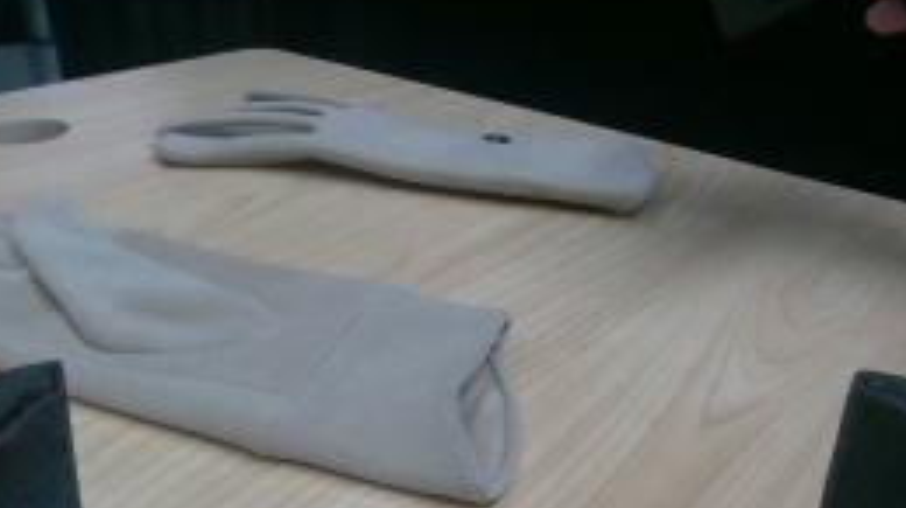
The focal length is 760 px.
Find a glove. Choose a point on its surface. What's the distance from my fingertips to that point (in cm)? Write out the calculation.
Where the fingertips would meet: at (442, 418), depth ≈ 11.4 cm
Glove: at (575, 169), depth ≈ 35.7 cm
Ahead = object depth − fingertip depth = 35.7 − 11.4 = 24.3 cm
Right of the fingertips ≈ 8.3 cm
Down from the fingertips ≈ -10.1 cm
Distance = √(ahead² + right² + down²) = √(24.3² + 8.3² + (-10.1)²) = 27.6 cm
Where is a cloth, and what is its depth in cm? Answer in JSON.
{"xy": [337, 373], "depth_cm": 23.5}
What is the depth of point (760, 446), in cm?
21.1
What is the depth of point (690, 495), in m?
0.19
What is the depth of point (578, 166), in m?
0.36
